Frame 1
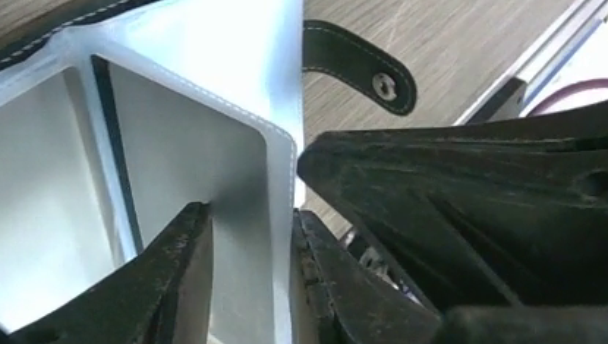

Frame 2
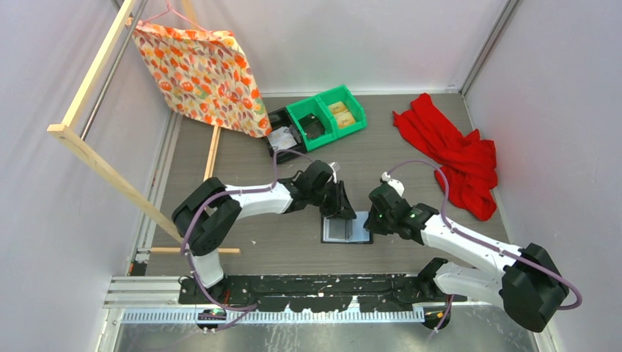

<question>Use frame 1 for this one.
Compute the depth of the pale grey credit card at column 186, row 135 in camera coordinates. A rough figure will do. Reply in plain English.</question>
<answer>I'd estimate 138 mm.</answer>
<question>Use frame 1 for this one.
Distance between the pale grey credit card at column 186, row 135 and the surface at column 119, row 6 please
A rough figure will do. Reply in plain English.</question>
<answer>It's about 42 mm.</answer>
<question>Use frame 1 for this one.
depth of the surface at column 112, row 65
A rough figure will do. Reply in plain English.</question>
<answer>The surface at column 112, row 65 sits about 142 mm away.</answer>
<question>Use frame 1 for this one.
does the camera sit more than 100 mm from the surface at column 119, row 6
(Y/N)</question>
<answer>Y</answer>
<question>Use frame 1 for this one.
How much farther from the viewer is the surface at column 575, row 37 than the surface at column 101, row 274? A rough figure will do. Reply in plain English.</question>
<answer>My estimate is 349 mm.</answer>
